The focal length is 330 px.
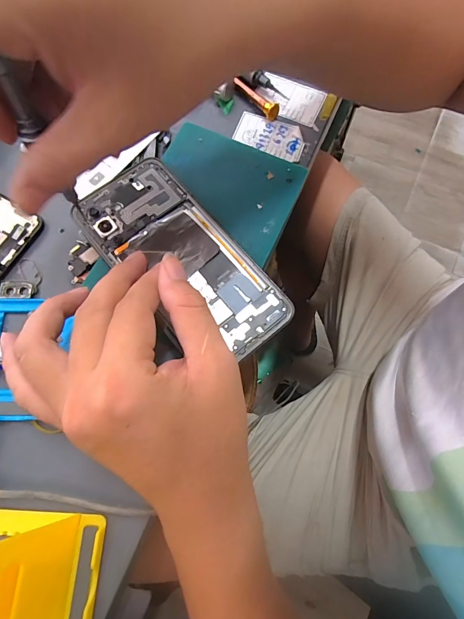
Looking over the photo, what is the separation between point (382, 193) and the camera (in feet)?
3.839

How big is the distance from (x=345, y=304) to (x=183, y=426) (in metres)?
0.406

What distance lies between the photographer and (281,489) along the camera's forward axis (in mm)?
385

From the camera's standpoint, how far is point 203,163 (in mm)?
258

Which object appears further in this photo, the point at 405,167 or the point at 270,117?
the point at 405,167

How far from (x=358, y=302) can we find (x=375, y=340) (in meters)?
0.062

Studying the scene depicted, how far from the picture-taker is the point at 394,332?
462 mm

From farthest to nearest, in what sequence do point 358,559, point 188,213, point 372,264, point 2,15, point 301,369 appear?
point 301,369
point 372,264
point 358,559
point 188,213
point 2,15

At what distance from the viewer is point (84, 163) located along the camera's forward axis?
16.6 centimetres

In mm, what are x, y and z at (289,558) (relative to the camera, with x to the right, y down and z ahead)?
(68, 292, 367)

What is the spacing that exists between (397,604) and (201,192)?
60.7 cm

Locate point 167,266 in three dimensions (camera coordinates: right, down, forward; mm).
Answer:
(-36, -24, 190)

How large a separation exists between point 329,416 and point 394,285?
218 mm

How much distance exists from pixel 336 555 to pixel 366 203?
1.589 ft

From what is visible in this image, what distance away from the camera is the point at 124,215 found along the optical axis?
9.50 inches

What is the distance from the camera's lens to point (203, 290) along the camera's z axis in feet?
0.730

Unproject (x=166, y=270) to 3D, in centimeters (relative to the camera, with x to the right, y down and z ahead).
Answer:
(-3.7, -2.1, 18.8)

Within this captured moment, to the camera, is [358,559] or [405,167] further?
[405,167]

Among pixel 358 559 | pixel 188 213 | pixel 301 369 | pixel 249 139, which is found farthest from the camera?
pixel 301 369

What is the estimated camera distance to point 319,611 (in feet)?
2.592

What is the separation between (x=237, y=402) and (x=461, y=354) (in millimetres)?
277

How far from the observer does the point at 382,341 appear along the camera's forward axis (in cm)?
46.4

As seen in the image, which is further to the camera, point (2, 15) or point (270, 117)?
point (270, 117)
